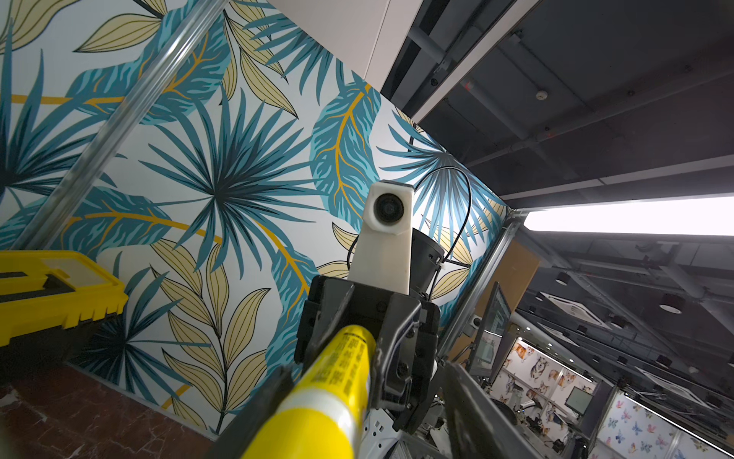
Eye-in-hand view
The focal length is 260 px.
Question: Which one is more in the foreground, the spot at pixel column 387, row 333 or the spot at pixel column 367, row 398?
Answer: the spot at pixel column 367, row 398

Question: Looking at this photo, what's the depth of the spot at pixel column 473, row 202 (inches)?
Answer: about 32.2 inches

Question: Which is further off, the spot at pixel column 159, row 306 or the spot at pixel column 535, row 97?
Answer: the spot at pixel column 535, row 97

